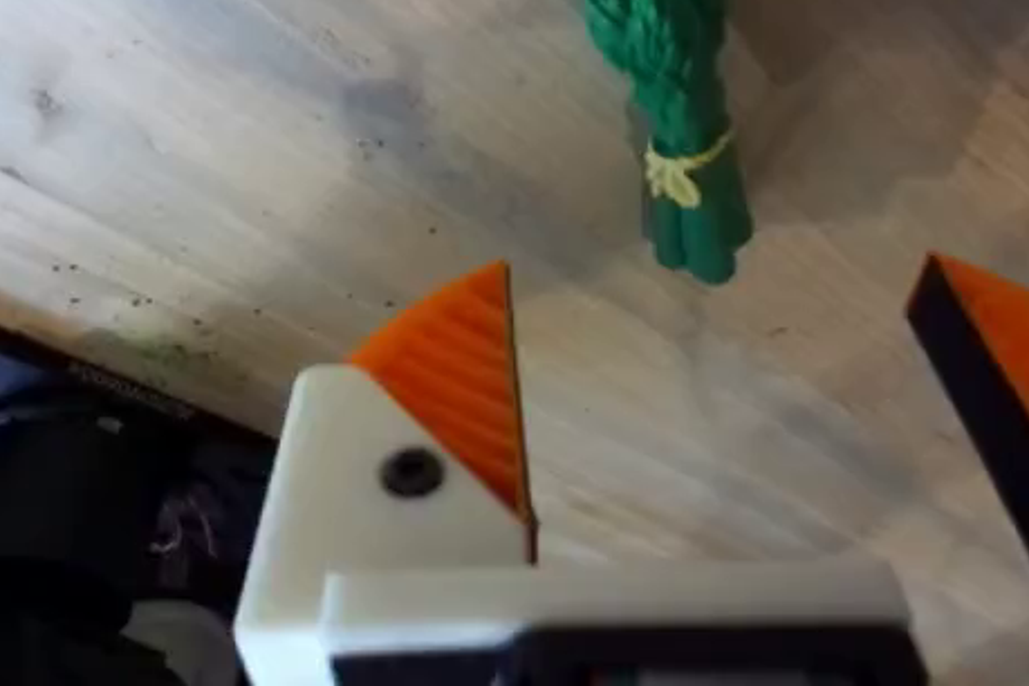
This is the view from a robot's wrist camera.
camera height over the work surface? 21.3 cm
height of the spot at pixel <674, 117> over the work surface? 2.0 cm
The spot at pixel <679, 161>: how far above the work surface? 2.1 cm
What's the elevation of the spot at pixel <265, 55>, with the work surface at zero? 0.0 cm
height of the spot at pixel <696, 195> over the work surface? 2.2 cm
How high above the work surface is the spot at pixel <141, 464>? 1.8 cm
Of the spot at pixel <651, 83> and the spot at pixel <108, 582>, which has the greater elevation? the spot at pixel <108, 582>
